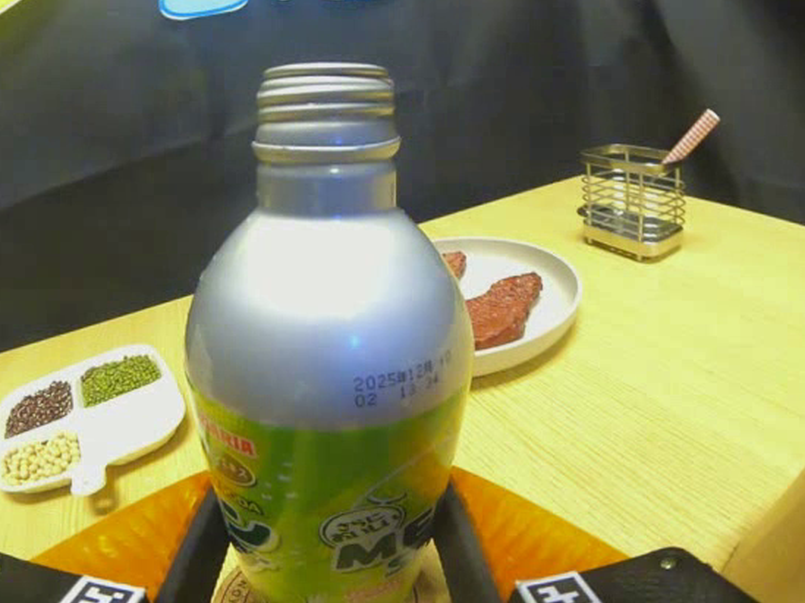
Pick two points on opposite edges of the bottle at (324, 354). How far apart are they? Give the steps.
Physical span ≈ 5.7 cm
Endpoints: (185, 331), (470, 379)
Apparent span = √((470 - 185)² + (379 - 331)²) = 289 px
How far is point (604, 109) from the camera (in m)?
0.72
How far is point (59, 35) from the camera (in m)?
0.39
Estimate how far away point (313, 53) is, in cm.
51.2
